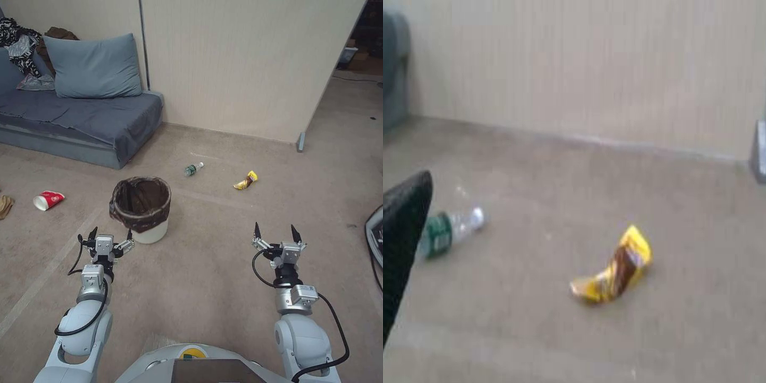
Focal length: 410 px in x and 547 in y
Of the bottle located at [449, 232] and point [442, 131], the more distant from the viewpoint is point [442, 131].
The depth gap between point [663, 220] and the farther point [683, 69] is thirty-one centimetres.
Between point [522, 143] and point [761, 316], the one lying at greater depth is point [522, 143].
